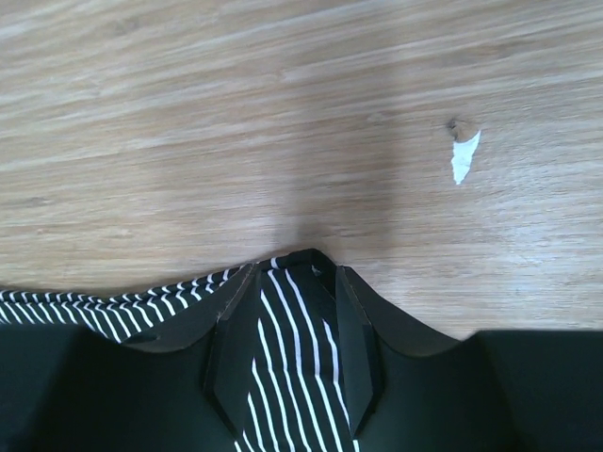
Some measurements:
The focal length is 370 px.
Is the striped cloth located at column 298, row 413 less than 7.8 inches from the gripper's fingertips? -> yes
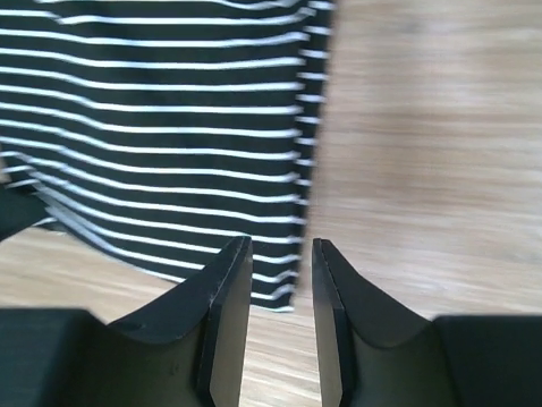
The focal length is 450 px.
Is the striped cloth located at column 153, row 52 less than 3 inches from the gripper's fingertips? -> no
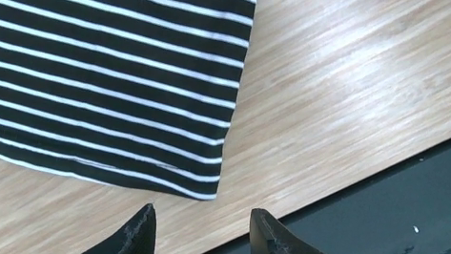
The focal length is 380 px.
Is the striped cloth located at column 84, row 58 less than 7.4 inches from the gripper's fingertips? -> yes
